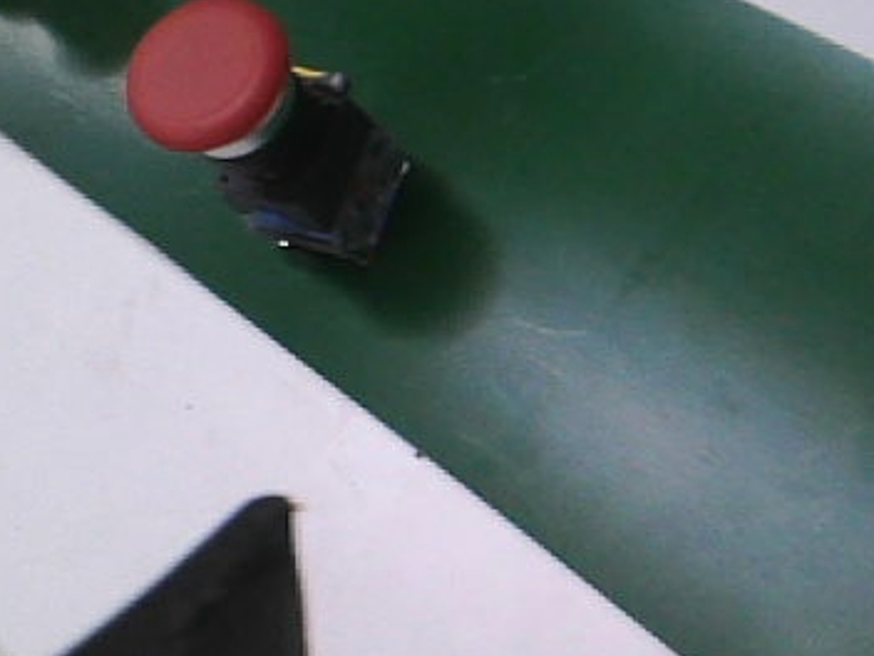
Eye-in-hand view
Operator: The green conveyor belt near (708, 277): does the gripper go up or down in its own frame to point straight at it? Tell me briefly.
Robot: Go down.
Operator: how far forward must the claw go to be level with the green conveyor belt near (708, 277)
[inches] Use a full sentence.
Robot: The remaining forward travel before the fingers are even with the green conveyor belt near (708, 277) is 7.2 in.
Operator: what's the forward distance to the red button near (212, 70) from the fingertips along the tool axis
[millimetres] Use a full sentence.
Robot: Counting only the direction the gripper points, the red button near (212, 70) is ahead of the jaw tips by 158 mm.
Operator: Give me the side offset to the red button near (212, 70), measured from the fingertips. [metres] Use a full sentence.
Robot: Measured sideways from the fingers, the position of the red button near (212, 70) is 0.086 m to the left.
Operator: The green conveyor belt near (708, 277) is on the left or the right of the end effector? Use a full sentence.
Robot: To reach the green conveyor belt near (708, 277), the hand has to go right.
